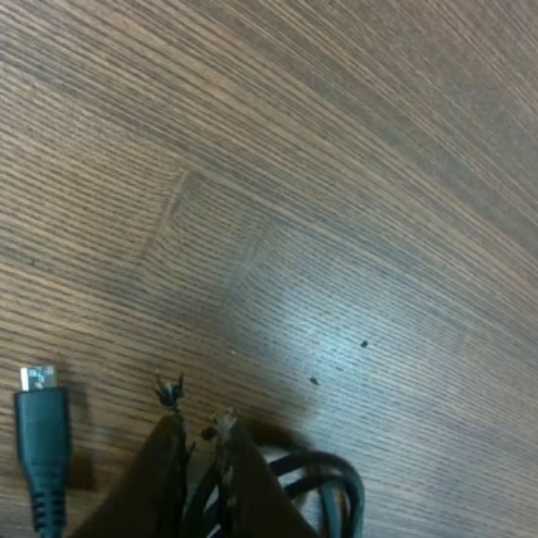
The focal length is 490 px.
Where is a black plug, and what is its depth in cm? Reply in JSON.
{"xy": [39, 426], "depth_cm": 15.2}
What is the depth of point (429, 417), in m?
0.243
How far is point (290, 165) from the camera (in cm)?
18.1
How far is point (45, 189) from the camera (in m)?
0.146
